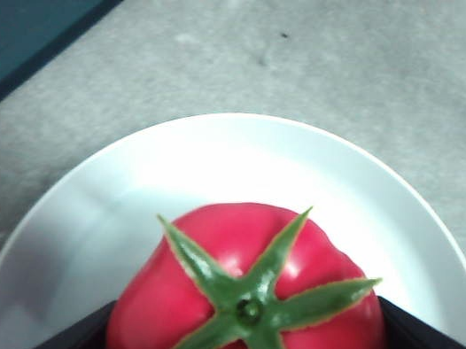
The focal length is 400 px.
Q: Should the operator aim the camera further right or left to frame the plate near column 71, row 256 in the middle? Answer in JSON.
A: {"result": "left"}
Q: Someone directly in front of the camera, looking back at it, wants to face the plate near column 71, row 256. Should they turn left or right? Answer in JSON.
A: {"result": "right"}
